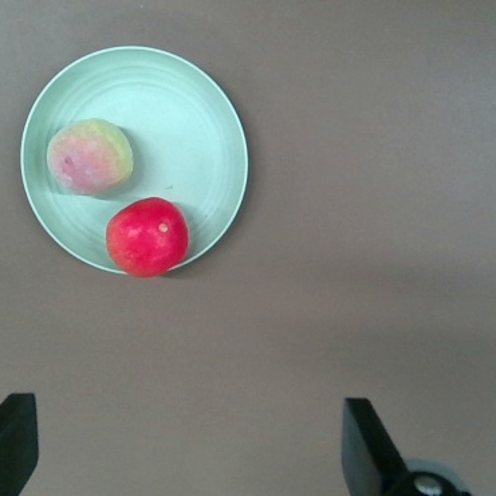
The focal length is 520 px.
Input: How do I get my jaws over to the red fruit? Need all three directions.
A. left: 6.2 centimetres; up: 0.7 centimetres; forward: 32.1 centimetres B. right: 6.2 centimetres; up: 0.7 centimetres; forward: 32.1 centimetres
Output: A
Input: How do I get my jaws over to the green plate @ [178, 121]? Need all three directions.
A. right: 3.6 centimetres; down: 11.5 centimetres; forward: 38.1 centimetres B. left: 3.6 centimetres; down: 11.5 centimetres; forward: 38.1 centimetres C. left: 3.6 centimetres; up: 11.5 centimetres; forward: 38.1 centimetres D. right: 3.6 centimetres; up: 11.5 centimetres; forward: 38.1 centimetres
Output: C
